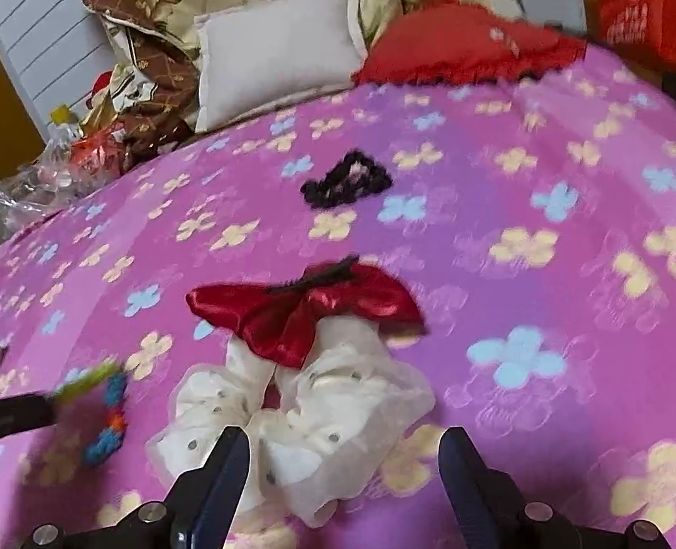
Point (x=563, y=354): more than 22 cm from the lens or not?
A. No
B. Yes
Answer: A.
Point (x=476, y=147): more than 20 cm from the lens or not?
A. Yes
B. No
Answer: A.
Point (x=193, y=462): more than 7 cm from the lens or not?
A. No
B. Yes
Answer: B.
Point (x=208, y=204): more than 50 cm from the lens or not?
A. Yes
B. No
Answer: B.
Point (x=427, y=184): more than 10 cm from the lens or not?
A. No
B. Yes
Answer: B.
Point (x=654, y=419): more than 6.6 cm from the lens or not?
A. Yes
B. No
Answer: A.
